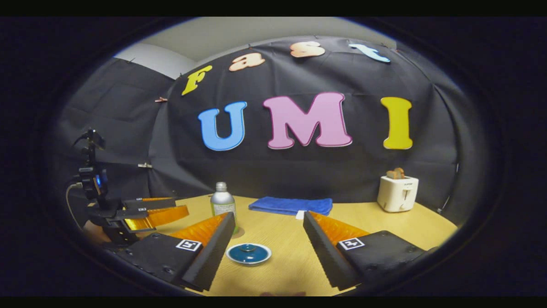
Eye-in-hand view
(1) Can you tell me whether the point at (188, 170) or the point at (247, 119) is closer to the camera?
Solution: point at (247, 119)
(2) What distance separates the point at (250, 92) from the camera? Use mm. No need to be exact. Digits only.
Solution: 695
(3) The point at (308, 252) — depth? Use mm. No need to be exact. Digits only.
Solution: 246
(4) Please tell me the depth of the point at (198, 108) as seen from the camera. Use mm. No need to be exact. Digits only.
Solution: 818
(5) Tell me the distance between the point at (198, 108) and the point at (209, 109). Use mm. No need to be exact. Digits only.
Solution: 120
